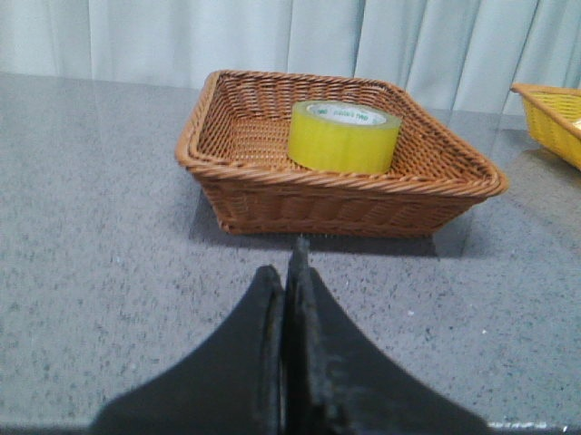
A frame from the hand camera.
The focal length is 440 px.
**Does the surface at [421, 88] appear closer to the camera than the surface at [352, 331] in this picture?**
No

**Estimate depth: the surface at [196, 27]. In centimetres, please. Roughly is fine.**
72 cm

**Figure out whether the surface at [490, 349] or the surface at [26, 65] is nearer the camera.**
The surface at [490, 349]

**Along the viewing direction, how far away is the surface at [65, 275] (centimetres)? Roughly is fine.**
28 cm

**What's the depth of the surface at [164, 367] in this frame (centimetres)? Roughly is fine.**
22 cm

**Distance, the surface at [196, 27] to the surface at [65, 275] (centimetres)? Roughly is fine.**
54 cm

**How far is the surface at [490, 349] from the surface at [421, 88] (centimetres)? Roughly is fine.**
61 cm

